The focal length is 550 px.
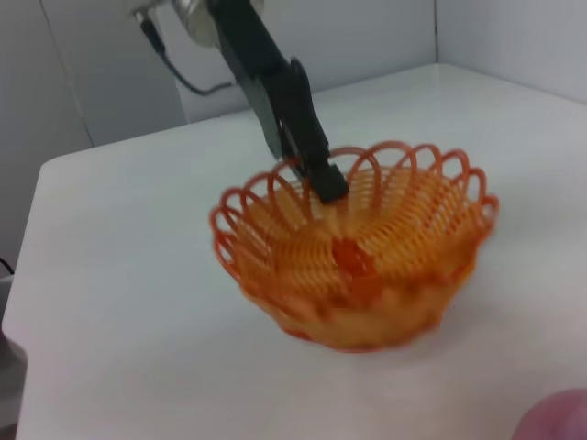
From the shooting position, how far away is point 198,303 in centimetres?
39.1

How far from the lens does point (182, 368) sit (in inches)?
13.15

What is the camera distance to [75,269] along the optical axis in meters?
0.469

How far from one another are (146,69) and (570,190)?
70.0 cm

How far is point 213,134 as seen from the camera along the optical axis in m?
0.742

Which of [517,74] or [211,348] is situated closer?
[211,348]

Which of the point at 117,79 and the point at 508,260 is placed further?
the point at 117,79

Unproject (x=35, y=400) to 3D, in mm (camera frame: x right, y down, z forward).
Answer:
(-156, 106, 331)

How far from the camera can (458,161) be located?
1.744 feet

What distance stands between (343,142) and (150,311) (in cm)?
32.2

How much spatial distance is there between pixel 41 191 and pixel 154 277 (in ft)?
0.975

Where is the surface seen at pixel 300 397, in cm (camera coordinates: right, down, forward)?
(0.1, 9.4, 29.7)

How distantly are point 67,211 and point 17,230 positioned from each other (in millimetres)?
471

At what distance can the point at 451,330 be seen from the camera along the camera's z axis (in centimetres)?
32.4

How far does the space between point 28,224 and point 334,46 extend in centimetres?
48.3

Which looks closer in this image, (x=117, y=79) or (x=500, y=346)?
(x=500, y=346)

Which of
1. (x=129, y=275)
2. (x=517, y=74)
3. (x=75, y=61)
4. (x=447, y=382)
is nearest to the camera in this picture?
(x=447, y=382)

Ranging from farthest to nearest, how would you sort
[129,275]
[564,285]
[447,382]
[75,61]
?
1. [75,61]
2. [129,275]
3. [564,285]
4. [447,382]

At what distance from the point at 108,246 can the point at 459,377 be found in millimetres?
330

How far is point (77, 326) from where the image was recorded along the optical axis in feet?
1.287

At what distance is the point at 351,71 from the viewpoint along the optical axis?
84.2 centimetres

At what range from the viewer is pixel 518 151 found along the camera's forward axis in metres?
0.529

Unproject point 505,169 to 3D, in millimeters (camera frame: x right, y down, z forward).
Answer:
(185, -47, 501)
